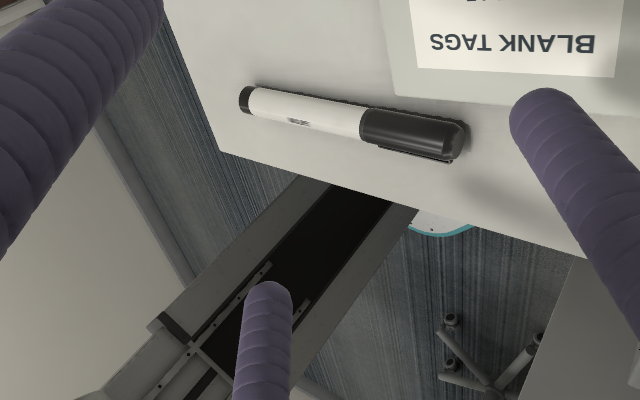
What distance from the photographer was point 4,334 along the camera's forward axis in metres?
2.417

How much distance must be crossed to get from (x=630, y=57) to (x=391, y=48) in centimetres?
8.5

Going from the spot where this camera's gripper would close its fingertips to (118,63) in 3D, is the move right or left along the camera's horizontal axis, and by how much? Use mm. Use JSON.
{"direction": "left", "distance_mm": 33}

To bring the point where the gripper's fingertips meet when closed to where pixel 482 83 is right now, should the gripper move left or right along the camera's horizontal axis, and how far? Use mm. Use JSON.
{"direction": "right", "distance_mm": 63}

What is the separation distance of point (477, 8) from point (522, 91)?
0.113 ft

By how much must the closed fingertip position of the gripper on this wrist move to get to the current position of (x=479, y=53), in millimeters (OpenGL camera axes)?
(60, 40, -38)

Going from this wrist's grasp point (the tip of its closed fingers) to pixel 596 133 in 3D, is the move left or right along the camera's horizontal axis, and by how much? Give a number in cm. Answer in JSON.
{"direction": "right", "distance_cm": 6.1}

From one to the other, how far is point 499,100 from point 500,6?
3.6 cm

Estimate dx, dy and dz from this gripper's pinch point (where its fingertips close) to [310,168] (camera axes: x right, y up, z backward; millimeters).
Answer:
(-5, 7, -180)

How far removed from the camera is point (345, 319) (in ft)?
7.960

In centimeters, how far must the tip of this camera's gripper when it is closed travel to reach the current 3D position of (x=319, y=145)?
16.1

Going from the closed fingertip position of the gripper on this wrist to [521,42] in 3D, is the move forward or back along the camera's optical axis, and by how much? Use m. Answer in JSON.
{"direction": "forward", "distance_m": 0.027}

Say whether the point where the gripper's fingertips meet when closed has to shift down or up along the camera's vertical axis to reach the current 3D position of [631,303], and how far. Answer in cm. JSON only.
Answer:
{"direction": "down", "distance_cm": 3.1}

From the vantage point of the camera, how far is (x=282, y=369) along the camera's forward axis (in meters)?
0.145

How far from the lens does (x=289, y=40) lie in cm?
25.9

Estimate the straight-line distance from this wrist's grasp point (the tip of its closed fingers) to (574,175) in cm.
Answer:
6.8

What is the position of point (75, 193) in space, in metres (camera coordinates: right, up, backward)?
(-1.273, 0.034, -2.526)

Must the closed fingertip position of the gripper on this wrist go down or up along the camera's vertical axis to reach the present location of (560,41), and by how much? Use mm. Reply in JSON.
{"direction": "up", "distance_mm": 38}

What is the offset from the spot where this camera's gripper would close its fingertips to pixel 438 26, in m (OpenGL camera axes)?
(0.045, 0.051, -0.041)

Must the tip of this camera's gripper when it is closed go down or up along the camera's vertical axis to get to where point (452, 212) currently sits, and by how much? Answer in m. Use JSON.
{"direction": "down", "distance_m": 0.021}
